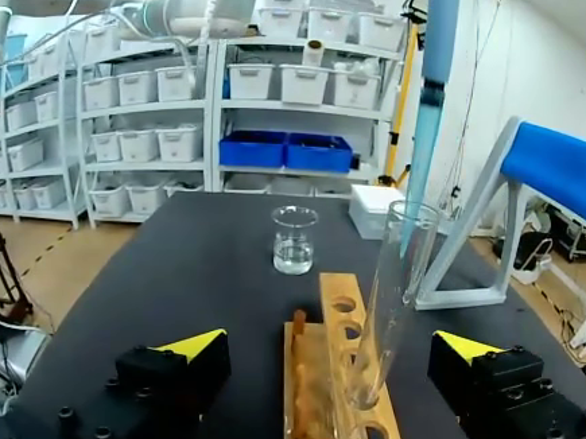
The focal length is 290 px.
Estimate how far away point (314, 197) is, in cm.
70.1
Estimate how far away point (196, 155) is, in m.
1.741
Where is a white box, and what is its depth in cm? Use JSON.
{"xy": [303, 82], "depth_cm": 147.8}
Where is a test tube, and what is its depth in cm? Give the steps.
Location: (369, 358)
Edge pixels: (368, 300), (412, 311)
Apparent size = √((412 − 368)² + (311 − 300)²) = 45 px
Real size ≈ 2.0 cm
Depth = focal length × real size ÷ apparent size = 290 × 2.0 ÷ 45 = 12.9 cm
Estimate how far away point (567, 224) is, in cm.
227.5
